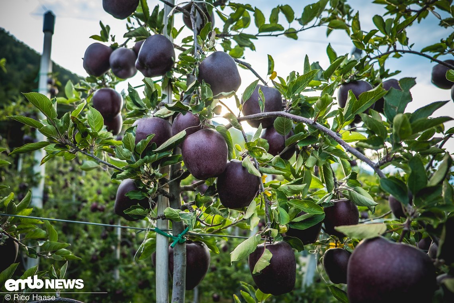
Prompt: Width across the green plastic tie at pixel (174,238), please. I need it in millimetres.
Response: 60 mm

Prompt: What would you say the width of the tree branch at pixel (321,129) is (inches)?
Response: 0.3 in

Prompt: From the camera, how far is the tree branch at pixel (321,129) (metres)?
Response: 0.595 m

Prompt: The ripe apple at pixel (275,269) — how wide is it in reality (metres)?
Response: 0.074 m

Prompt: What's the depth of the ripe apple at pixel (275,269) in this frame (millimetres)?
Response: 620 mm

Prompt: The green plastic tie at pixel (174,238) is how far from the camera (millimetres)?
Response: 741 mm

